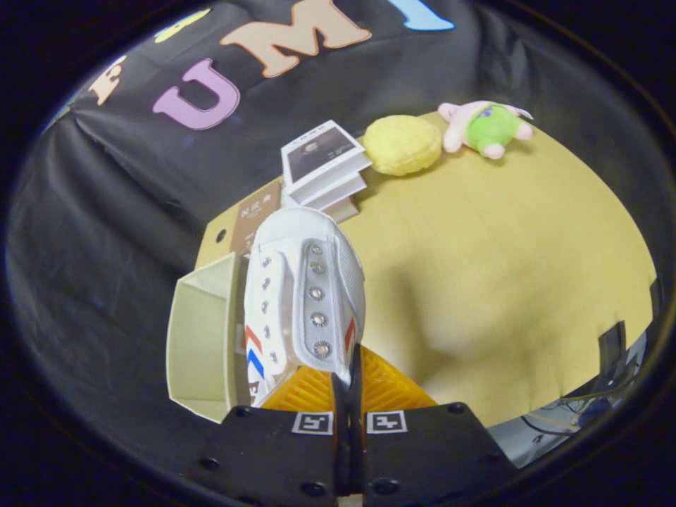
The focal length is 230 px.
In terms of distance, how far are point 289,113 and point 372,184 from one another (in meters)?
0.440

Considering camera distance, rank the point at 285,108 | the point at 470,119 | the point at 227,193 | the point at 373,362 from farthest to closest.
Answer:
the point at 227,193
the point at 285,108
the point at 470,119
the point at 373,362

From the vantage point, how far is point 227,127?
0.619 metres

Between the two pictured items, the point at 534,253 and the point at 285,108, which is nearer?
the point at 534,253

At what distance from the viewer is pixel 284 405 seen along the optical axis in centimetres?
7.9

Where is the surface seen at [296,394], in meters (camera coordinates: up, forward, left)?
(-0.075, 0.088, 0.020)

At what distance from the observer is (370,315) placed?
0.344 meters

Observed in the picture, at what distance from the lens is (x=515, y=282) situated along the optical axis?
0.252 meters

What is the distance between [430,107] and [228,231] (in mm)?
809

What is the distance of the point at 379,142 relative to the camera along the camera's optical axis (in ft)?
1.290

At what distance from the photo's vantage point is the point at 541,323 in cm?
20.5

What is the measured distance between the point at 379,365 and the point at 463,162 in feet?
1.508

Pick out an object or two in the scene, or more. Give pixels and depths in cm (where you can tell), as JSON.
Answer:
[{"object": "white sneaker", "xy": [305, 296]}, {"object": "yellow table", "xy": [499, 281], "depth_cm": 26.8}, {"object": "pink-and-green plush toy", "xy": [489, 127], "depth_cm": 29.4}, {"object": "open cream storage box", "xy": [203, 337], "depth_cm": 37.0}, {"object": "yellow round plush", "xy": [402, 144], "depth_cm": 37.1}]

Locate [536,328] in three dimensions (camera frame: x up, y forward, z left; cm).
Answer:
(-11.2, 20.6, -26.3)

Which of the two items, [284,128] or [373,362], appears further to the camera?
[284,128]

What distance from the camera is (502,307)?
0.818 feet

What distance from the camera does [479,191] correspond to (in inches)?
13.54

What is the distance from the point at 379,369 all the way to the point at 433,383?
0.212 m
